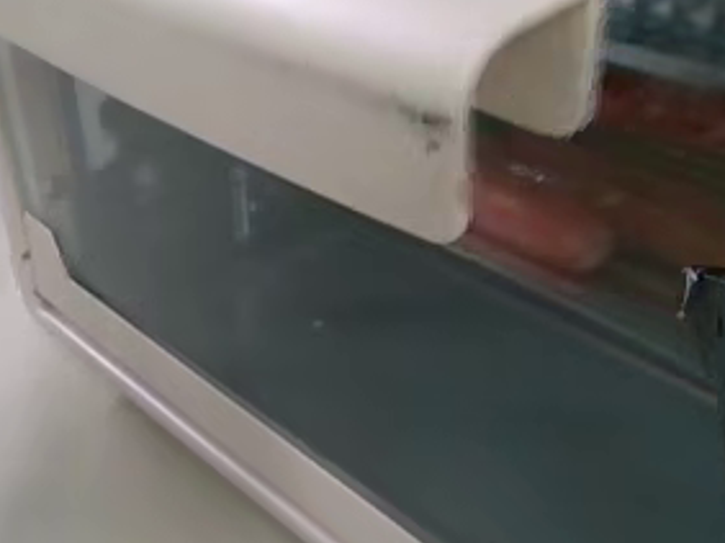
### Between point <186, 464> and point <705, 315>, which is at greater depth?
Point <186, 464>.

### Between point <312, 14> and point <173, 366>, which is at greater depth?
Point <173, 366>.

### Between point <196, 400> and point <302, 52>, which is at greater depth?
Point <196, 400>.

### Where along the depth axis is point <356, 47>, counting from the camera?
0.107 meters.

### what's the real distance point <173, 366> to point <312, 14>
0.155 meters.

